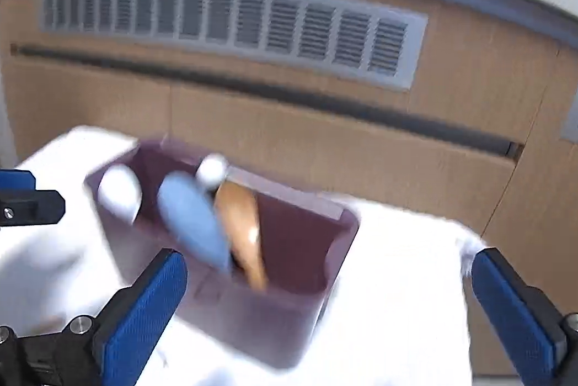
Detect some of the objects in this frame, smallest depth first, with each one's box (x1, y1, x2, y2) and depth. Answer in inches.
- blue spoon: [157, 172, 232, 273]; 7.7 in
- white spoon: [97, 165, 142, 224]; 8.3 in
- wooden spoon: [215, 180, 267, 291]; 9.0 in
- purple plastic bin: [85, 138, 359, 369]; 9.3 in

